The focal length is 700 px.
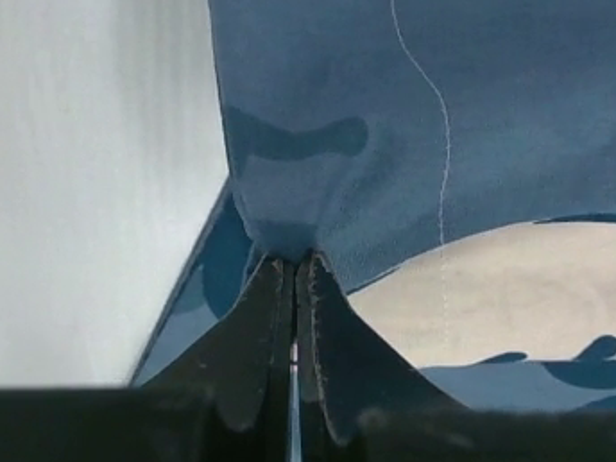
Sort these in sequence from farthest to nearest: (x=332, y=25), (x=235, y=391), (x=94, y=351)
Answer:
(x=94, y=351)
(x=332, y=25)
(x=235, y=391)

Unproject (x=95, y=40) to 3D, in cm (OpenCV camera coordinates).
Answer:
(-6.4, -5.7, 20.5)

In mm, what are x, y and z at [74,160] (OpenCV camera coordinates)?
(-76, -23, 224)

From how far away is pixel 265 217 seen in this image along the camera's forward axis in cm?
16.6

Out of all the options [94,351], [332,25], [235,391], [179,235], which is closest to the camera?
[235,391]

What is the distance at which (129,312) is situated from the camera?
255 mm

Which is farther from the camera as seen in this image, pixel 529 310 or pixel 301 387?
pixel 529 310

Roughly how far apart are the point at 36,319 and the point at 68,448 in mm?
239

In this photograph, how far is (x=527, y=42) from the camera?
0.617 ft

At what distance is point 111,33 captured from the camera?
204mm

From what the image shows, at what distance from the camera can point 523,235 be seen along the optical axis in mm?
213

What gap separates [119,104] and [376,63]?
0.275 ft

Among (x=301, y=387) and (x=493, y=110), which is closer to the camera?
(x=301, y=387)

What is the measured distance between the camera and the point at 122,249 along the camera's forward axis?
242mm

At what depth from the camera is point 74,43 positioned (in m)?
0.205

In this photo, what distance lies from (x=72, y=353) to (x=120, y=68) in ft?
0.372

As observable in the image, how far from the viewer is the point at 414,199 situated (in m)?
0.195

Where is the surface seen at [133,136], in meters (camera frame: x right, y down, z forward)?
(-0.056, -0.030, 0.221)

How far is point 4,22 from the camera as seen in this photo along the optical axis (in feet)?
0.658

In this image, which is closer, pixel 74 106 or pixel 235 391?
pixel 235 391

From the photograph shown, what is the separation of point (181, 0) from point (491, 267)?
12.2 centimetres

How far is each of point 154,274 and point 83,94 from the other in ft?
0.227

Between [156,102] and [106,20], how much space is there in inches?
1.14
